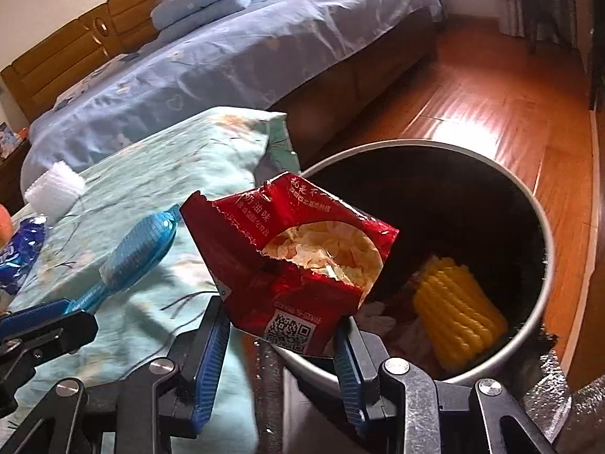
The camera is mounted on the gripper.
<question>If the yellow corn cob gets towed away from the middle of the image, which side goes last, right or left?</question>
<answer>Left</answer>
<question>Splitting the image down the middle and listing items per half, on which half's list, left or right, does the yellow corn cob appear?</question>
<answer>Right</answer>
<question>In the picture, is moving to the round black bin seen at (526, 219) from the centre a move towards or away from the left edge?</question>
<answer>Away from</answer>
